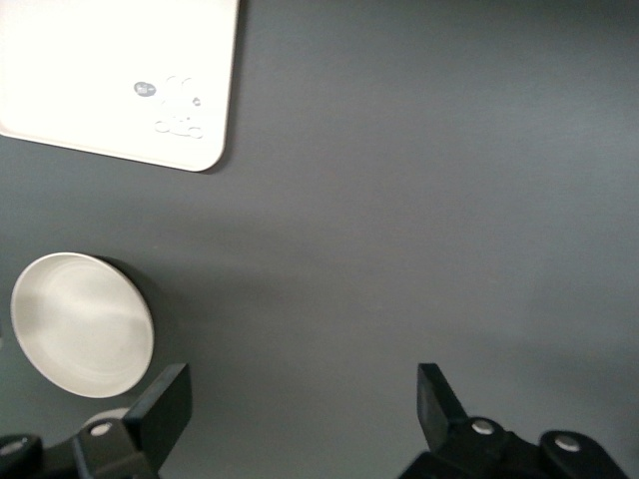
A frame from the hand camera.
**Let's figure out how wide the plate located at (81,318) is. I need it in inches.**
7.8 inches

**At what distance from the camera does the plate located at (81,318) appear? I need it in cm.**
51.0 centimeters

